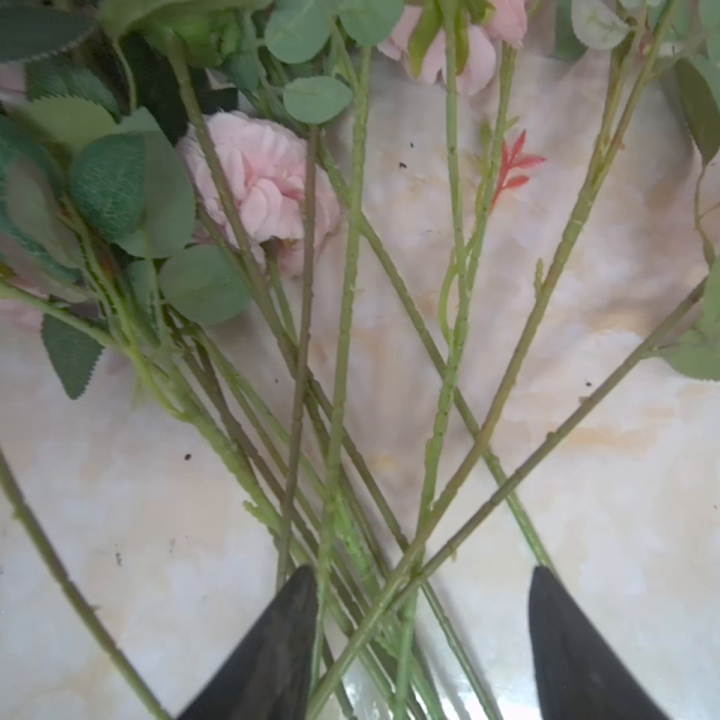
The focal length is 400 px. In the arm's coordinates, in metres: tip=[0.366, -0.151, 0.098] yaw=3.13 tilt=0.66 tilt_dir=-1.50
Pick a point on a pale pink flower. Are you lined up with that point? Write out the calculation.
Pale pink flower: at (260, 151)
Spot straight below the gripper: (425, 534)
Error right in the picture ≈ -0.066 m
Error up in the picture ≈ 0.143 m
Picture right, in the arm's axes = (cos(yaw), sin(yaw)) = (cos(3.13), sin(3.13)) = (-1.000, 0.012)
Picture up, in the arm's axes = (-sin(yaw), cos(yaw)) = (-0.012, -1.000)
Move = error right × picture right + error up × picture up = -0.066 × (-1.000, 0.012) + 0.143 × (-0.012, -1.000) = (0.064, -0.144) m
New position = tip + move = (0.366, -0.151) + (0.064, -0.144) = (0.430, -0.295) m
Length of the move = √(0.064² + (-0.144)²) = 0.158 m
Lined up (within 0.02 m)? 0.158 ≥ 0.02, so no
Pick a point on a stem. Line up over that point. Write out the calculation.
Stem: at (312, 143)
Spot straight below the gripper: (425, 534)
Error right in the picture ≈ -0.050 m
Error up in the picture ≈ 0.158 m
Picture right, in the arm's axes = (cos(yaw), sin(yaw)) = (cos(3.13), sin(3.13)) = (-1.000, 0.012)
Picture up, in the arm's axes = (-sin(yaw), cos(yaw)) = (-0.012, -1.000)
Move = error right × picture right + error up × picture up = -0.050 × (-1.000, 0.012) + 0.158 × (-0.012, -1.000) = (0.048, -0.159) m
New position = tip + move = (0.366, -0.151) + (0.048, -0.159) = (0.414, -0.310) m
Length of the move = √(0.048² + (-0.159)²) = 0.166 m
Lined up before moving (within 0.02 m)? 0.166 ≥ 0.02, so no
